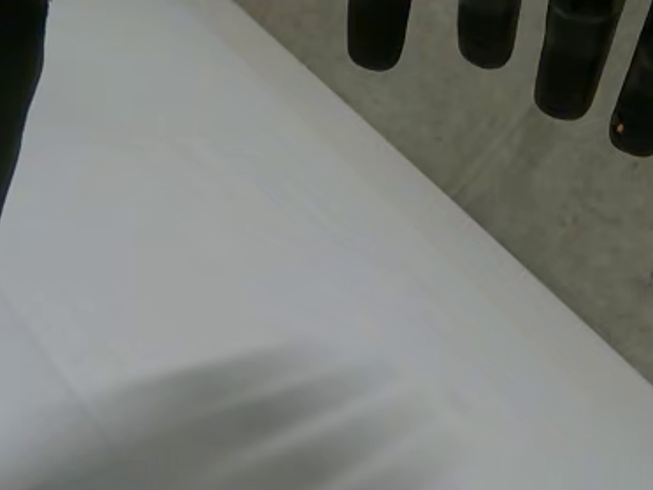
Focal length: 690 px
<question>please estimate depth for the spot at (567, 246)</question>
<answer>66.3 centimeters.</answer>
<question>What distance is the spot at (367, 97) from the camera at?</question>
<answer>78.0 centimeters.</answer>
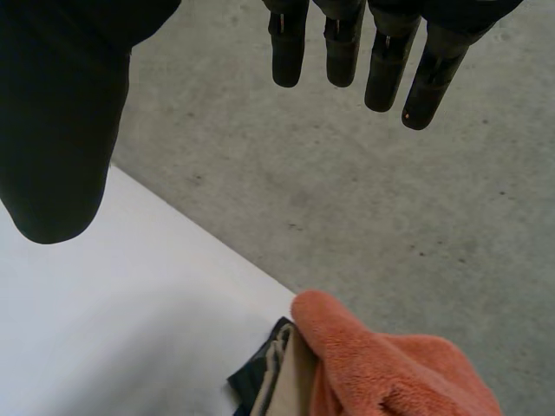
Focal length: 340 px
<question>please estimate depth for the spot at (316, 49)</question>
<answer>60.7 centimeters.</answer>
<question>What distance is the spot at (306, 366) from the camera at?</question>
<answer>25.8 centimeters.</answer>
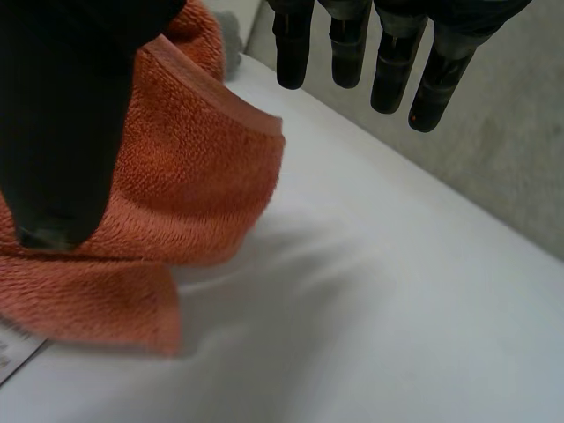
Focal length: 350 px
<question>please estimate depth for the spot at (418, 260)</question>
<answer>31.2 centimeters.</answer>
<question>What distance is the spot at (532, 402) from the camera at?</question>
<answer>21.8 centimeters.</answer>
